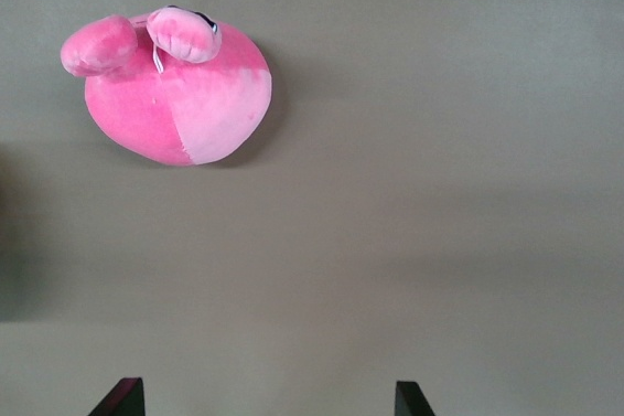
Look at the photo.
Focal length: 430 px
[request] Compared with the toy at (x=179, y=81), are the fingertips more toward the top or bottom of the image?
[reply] Bottom.
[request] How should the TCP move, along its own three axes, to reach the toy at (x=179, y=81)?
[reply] Left: 94 mm, up: 167 mm, forward: 224 mm.
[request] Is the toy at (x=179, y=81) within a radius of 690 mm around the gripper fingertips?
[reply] Yes.
